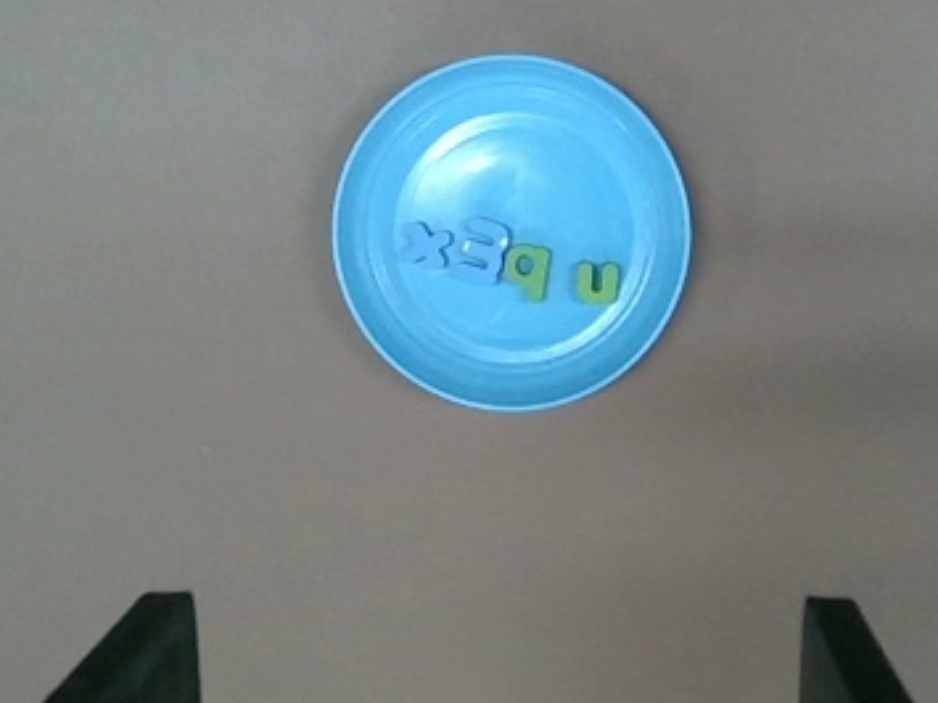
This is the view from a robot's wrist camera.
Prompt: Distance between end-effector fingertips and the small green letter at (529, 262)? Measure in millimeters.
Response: About 433 millimeters from the small green letter at (529, 262).

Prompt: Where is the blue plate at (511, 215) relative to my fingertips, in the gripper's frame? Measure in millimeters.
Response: In the end effector's own frame, reaching the blue plate at (511, 215) takes a move of 20 millimeters to the left, 55 millimeters up and 434 millimeters forward.

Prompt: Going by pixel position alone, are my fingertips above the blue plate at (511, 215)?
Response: No.

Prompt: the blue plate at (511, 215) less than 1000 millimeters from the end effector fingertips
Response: Yes.

